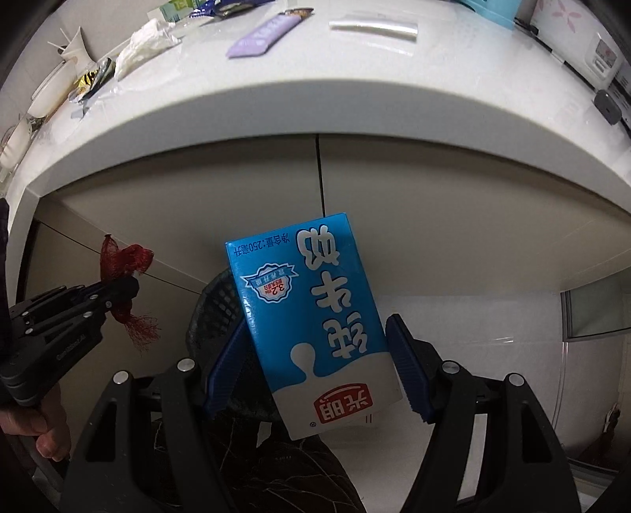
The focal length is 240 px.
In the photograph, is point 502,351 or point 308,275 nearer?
point 308,275

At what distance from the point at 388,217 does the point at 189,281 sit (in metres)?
0.66

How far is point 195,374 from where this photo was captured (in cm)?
6.8

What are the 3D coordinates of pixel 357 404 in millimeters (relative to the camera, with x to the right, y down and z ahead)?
(18, 72, 103)

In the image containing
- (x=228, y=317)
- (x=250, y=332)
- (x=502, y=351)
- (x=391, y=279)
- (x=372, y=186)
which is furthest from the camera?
(x=502, y=351)

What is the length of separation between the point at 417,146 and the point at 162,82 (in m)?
0.18

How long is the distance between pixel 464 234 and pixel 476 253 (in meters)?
0.09

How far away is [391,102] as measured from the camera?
9.8 centimetres

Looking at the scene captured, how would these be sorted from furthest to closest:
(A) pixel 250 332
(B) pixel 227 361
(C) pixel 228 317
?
(C) pixel 228 317, (A) pixel 250 332, (B) pixel 227 361

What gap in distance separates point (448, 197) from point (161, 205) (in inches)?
12.39

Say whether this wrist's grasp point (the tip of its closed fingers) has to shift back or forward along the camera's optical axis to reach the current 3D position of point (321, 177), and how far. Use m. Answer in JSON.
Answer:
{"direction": "forward", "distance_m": 0.065}

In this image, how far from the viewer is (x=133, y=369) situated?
1.287 feet

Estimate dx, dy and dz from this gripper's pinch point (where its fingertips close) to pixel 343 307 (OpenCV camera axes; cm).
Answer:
(0.9, -1.3, -1.7)

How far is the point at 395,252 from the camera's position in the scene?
1.140 ft

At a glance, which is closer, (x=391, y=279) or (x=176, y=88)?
(x=176, y=88)

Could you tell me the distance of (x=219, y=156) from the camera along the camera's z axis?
0.17 meters

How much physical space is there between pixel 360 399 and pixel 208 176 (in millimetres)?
207

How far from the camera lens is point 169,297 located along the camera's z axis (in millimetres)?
572

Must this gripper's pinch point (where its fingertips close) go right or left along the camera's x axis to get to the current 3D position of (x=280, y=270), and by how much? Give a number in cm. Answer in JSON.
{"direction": "left", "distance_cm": 2.0}

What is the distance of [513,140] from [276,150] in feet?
0.53

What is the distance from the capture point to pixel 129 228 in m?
0.32

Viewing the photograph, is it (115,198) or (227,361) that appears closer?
(227,361)

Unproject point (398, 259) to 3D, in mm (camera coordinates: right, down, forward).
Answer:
(124, 5, 376)

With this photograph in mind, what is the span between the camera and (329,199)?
22.5 cm

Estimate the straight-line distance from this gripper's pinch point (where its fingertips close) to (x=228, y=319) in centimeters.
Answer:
30.1

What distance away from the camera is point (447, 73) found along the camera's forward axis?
0.293ft

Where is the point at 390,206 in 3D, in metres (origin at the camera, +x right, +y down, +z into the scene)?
(0.067, -0.049, 0.228)
